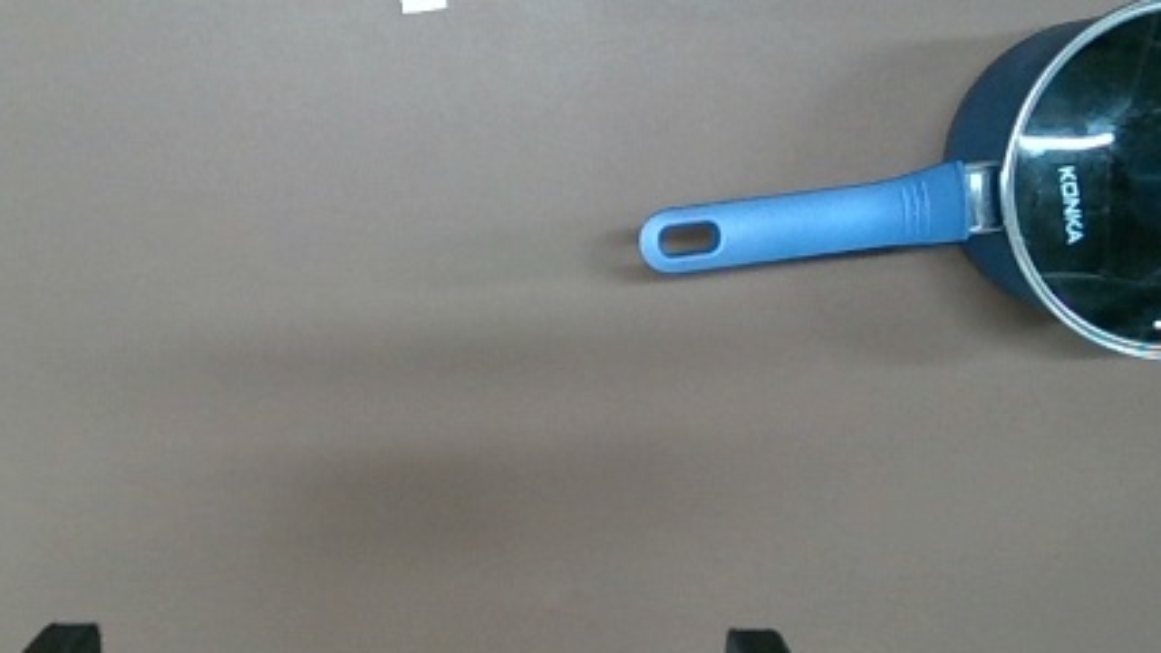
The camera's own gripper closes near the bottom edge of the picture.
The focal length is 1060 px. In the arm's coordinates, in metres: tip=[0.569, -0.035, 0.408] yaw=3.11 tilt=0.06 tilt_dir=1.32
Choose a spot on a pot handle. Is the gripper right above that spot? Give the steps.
Pot handle: pixel (925, 205)
Spot straight below the gripper: (476, 251)
Error right in the image ≈ 0.211 m
Error up in the image ≈ 0.030 m
Image right, in the arm's axes = (cos(yaw), sin(yaw)) = (cos(3.11), sin(3.11)) = (-1.000, 0.032)
Image up, in the arm's axes = (-sin(yaw), cos(yaw)) = (-0.032, -1.000)
Move = error right × image right + error up × image up = 0.211 × (-1.000, 0.032) + 0.030 × (-0.032, -1.000) = (-0.212, -0.023) m
Target = tip + move = (0.569, -0.035) + (-0.212, -0.023) = (0.357, -0.058) m
Distance to move = √((-0.212)² + (-0.023)²) = 0.213 m
Lined up (within 0.02 m)? 0.213 ≥ 0.02, so no
